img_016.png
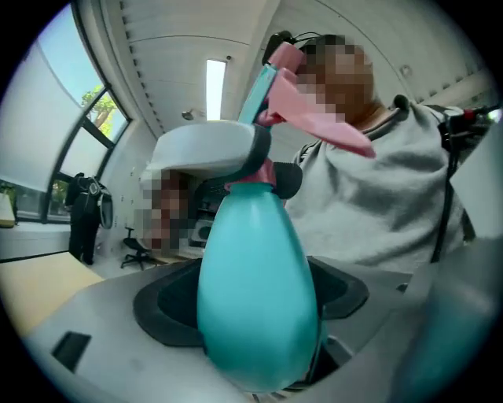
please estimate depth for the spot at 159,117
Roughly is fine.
6 ft
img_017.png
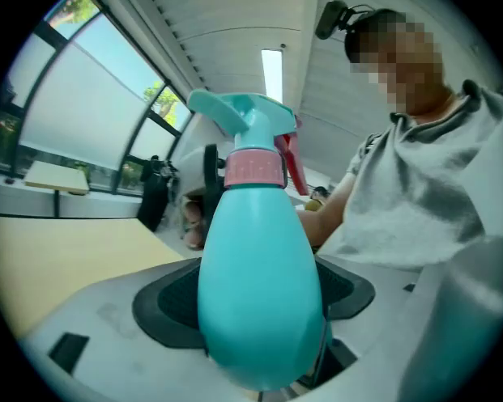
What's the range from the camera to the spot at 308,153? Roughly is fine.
9 ft
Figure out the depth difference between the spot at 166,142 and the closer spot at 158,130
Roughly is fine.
1 ft
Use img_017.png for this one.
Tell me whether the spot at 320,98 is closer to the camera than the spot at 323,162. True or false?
True
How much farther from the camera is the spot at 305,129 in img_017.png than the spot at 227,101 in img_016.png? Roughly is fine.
2 ft
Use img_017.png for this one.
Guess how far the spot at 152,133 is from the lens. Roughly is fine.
6 ft
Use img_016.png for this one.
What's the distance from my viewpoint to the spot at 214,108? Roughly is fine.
4 ft
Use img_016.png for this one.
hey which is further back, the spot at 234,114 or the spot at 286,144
The spot at 286,144
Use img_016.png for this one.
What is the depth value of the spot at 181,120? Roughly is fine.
7 ft
